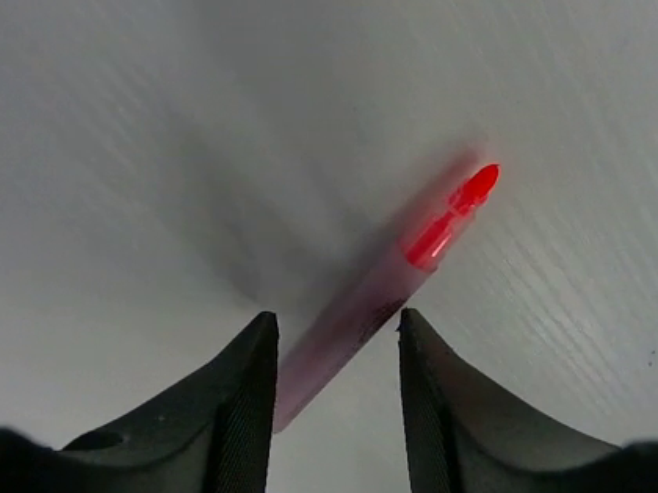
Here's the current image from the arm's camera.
Prompt: Tell me the distance between the surface at column 455, row 337 and the surface at column 122, row 259. In millimeters, please. No need to be exact. Reply in plain English.
Response: ~87 millimeters

Prompt: depth check: the surface at column 287, row 176 beyond the surface at column 237, row 274?
Response: No.

Prompt: depth check: the surface at column 25, row 97 vs the surface at column 122, row 259, which is farther
Reply in plain English.
Response: the surface at column 122, row 259

Prompt: How far are the surface at column 542, row 255 and the surface at column 25, row 97 from each other (millimeters)? No need to be exact. Reply in plain English.
Response: Around 116 millimeters, point to point.

Prompt: If I'm looking through this camera, how far away is the surface at column 542, row 255 (millimeters)? No need to be exact. Reply in plain English.
Response: That's 141 millimeters.

Prompt: Tell me the distance from the viewpoint to the surface at column 273, row 367. In millimeters, please. No need to be exact. Reply in plain English.
Response: Roughly 133 millimeters.

Prompt: Need depth of the surface at column 455, row 337 from the camera. In millimeters, please. No need to be exact. Reply in plain English.
Response: Maybe 162 millimeters.

